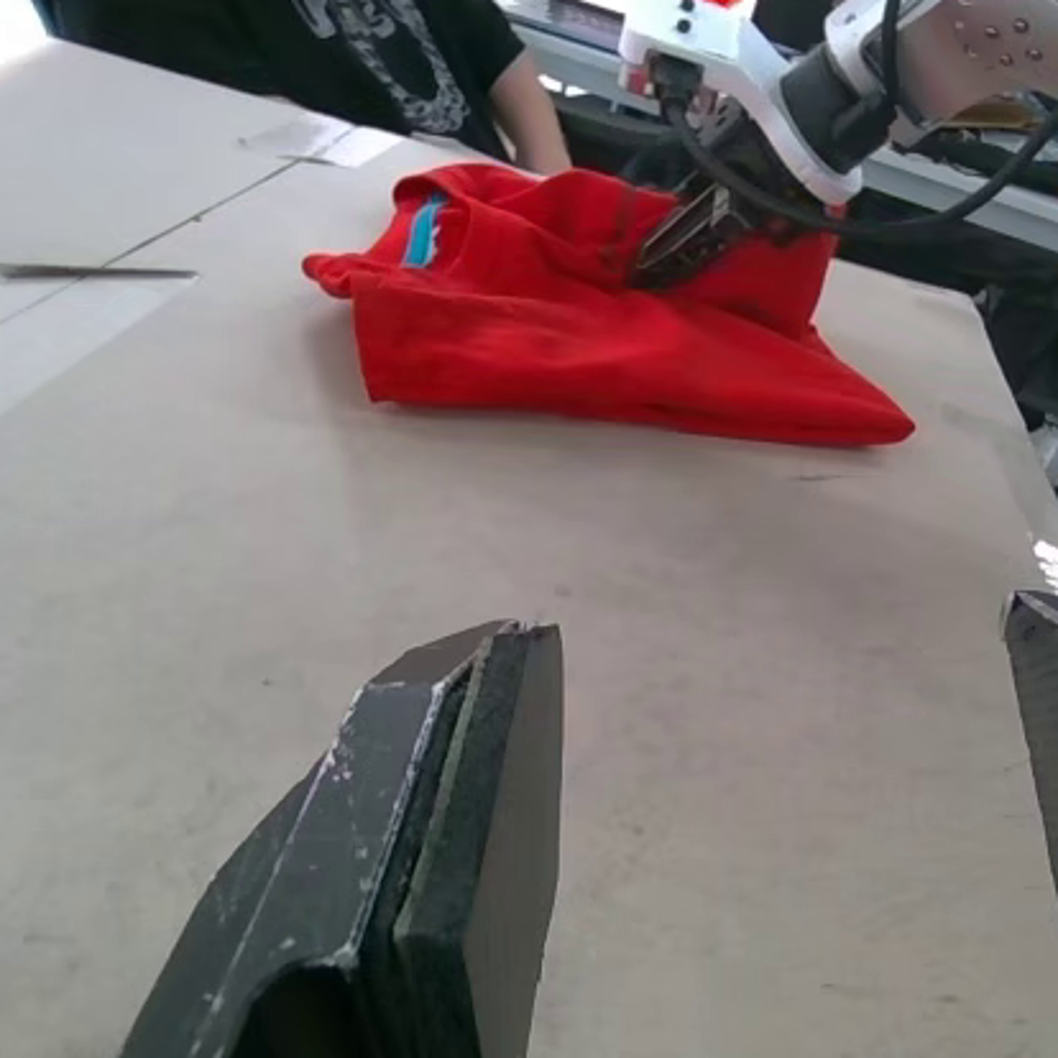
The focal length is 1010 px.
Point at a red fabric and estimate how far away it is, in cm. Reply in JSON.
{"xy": [520, 315], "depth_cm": 37.5}
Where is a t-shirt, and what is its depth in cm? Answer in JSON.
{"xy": [402, 57], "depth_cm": 94.6}
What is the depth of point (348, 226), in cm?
47.5
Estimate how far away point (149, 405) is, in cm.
31.3
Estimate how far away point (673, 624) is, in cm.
28.8
